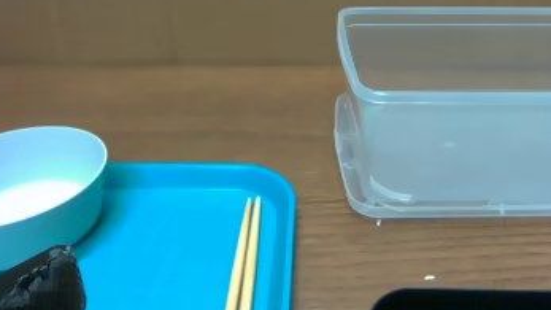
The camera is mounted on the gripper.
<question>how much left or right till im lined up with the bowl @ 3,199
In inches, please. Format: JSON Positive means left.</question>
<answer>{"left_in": 9.6}</answer>
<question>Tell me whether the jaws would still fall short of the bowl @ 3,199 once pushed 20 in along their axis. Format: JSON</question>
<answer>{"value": false}</answer>
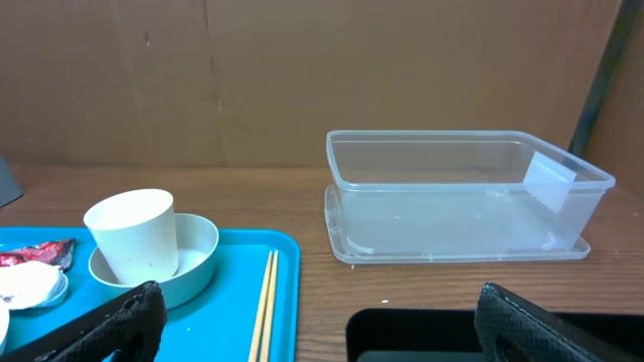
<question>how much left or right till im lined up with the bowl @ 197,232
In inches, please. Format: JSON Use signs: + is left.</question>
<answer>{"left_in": 5.6}</answer>
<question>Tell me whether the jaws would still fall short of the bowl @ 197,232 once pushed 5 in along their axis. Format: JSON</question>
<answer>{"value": true}</answer>
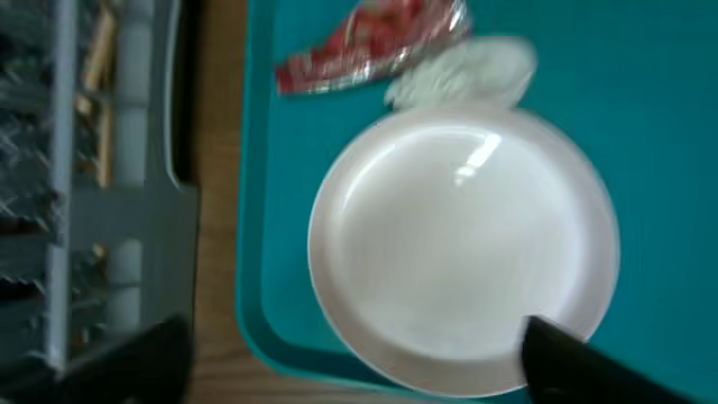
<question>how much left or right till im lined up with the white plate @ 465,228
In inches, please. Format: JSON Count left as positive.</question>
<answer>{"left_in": -2.8}</answer>
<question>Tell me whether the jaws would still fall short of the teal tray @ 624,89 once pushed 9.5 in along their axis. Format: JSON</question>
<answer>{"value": false}</answer>
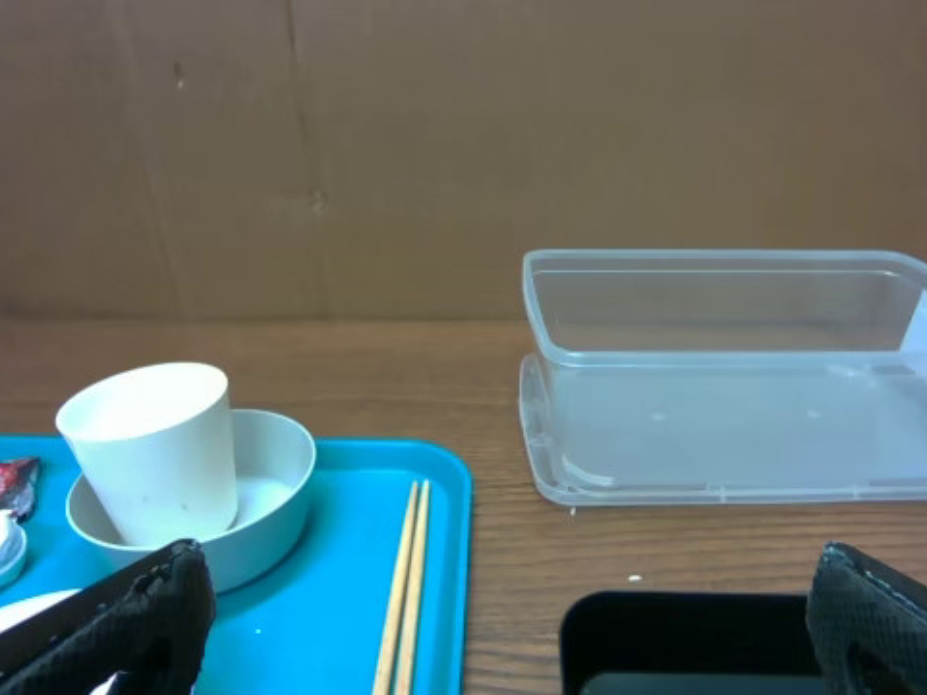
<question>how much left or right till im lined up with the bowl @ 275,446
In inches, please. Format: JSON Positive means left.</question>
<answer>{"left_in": 5.6}</answer>
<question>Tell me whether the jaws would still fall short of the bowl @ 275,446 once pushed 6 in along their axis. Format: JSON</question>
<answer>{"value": true}</answer>
